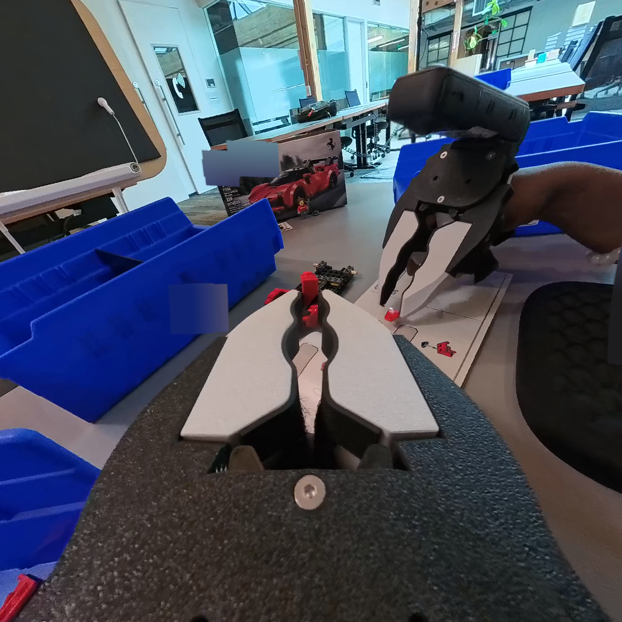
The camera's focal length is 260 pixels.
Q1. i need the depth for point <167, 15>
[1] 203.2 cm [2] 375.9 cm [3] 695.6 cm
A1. 2

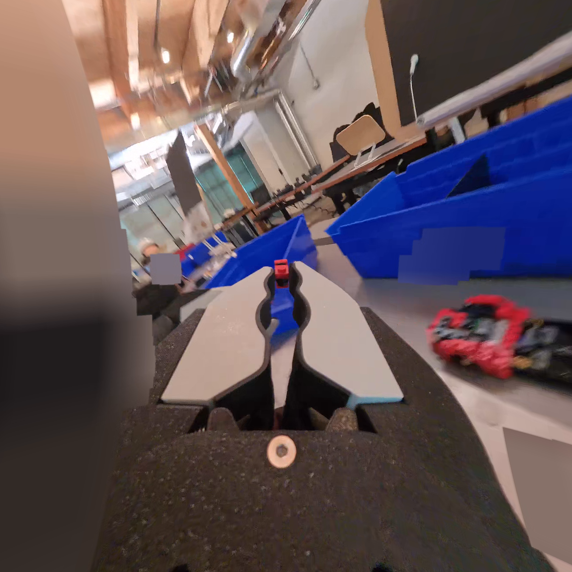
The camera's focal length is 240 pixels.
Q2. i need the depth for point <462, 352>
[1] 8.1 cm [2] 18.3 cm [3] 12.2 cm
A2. 2

